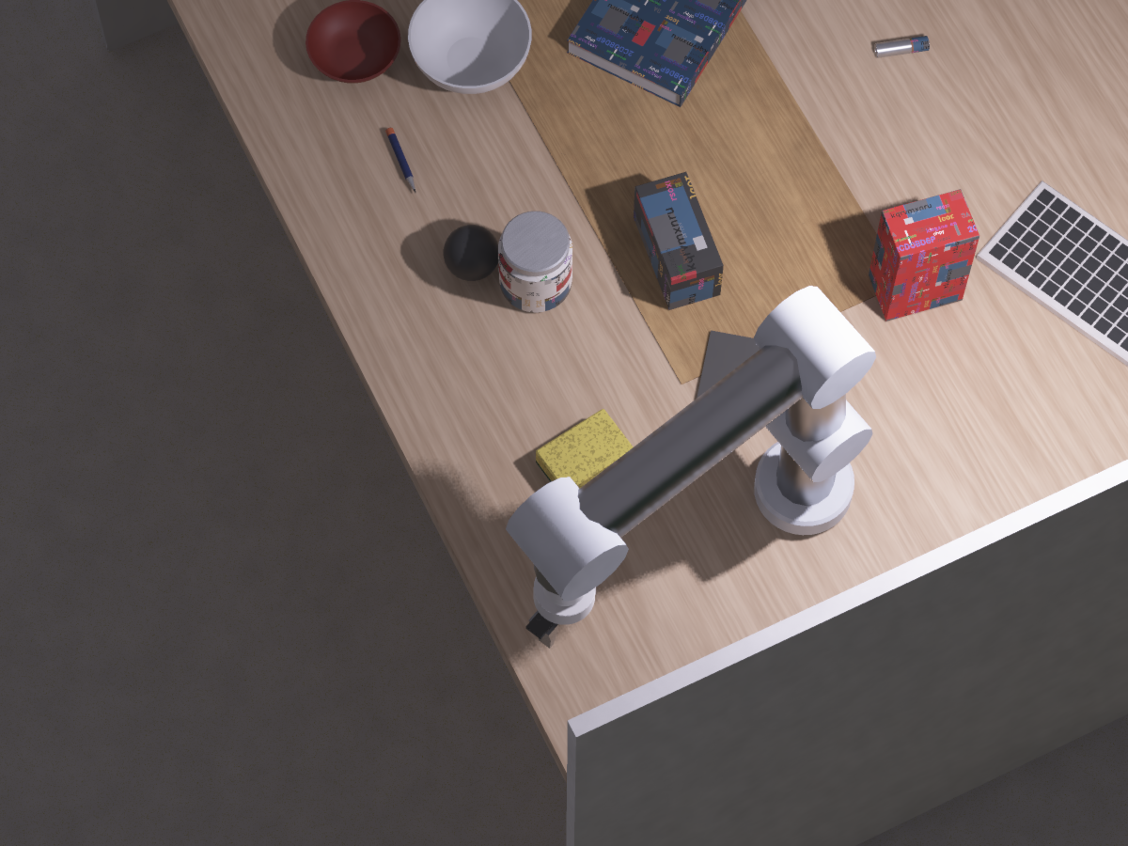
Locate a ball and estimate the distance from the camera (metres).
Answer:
(471,252), 3.577 metres

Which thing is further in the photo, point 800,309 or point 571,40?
point 571,40

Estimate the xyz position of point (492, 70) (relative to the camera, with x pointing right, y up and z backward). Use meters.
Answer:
(-0.088, 0.429, -3.743)

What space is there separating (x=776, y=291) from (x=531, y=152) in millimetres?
346

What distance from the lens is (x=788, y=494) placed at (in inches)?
136.66

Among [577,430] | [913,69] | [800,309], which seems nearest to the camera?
[800,309]

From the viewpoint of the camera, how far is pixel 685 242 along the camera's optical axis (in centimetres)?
356.4

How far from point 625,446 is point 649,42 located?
536mm

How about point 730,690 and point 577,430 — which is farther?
point 577,430

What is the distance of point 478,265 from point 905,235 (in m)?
0.499

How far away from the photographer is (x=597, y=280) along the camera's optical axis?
3.634m

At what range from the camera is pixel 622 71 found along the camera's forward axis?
12.240ft

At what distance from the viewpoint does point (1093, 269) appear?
142.60 inches

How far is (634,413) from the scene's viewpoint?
3.563 meters

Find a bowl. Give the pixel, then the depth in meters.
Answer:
(469, 42), 3.759 meters

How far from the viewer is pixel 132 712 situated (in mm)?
4224

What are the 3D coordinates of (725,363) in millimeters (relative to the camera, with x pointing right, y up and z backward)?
(188, 70, -3583)

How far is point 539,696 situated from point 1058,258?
2.674 ft

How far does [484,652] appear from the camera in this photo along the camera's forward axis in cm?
426.1
